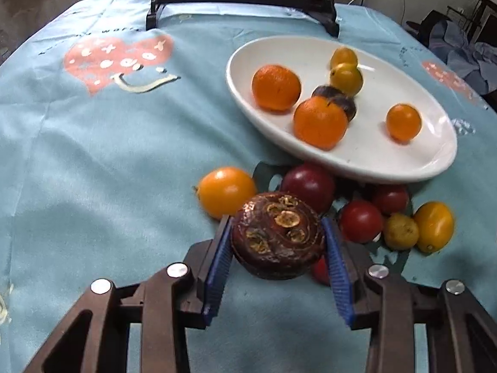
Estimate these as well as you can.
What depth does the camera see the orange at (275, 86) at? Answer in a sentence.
The picture puts the orange at (275, 86) at a depth of 224 millimetres.
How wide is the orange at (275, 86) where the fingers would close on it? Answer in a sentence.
A gripper closing on the orange at (275, 86) needs an opening of about 44 millimetres.
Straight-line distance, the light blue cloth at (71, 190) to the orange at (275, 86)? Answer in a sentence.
Between the light blue cloth at (71, 190) and the orange at (275, 86), the distance is 189 millimetres.
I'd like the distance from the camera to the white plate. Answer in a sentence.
The estimated depth of the white plate from the camera is 227 millimetres.
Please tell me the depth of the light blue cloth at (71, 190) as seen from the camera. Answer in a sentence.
The camera sees the light blue cloth at (71, 190) at a depth of 150 millimetres.
